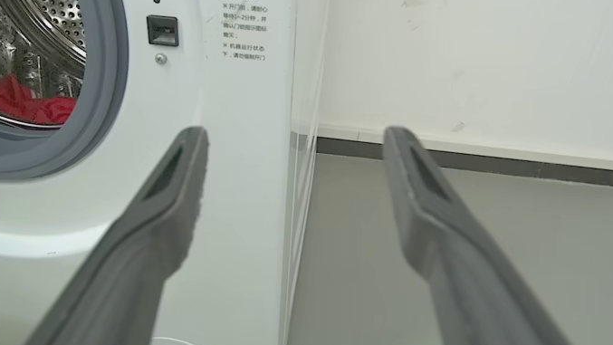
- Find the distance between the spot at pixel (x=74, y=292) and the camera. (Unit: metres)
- about 0.070 m
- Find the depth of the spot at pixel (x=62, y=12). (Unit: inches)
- about 27.0 in
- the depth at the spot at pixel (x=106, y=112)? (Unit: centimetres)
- about 36.4 cm
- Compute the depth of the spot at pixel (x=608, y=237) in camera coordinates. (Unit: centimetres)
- about 88.2 cm
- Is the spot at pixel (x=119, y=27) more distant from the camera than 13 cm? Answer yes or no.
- yes
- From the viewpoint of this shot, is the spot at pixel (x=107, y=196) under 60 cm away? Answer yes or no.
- yes
